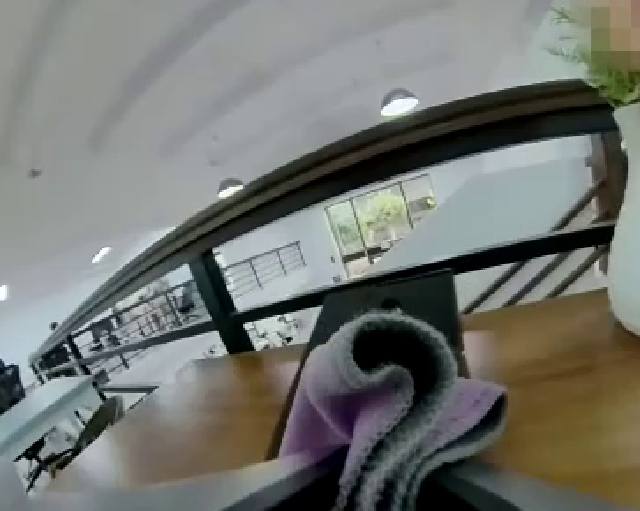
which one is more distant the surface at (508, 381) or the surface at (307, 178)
The surface at (307, 178)
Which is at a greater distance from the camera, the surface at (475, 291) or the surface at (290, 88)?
The surface at (290, 88)
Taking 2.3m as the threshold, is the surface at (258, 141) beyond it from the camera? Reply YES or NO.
YES
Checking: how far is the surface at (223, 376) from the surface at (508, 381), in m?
0.460m
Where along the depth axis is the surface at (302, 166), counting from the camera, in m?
0.501m
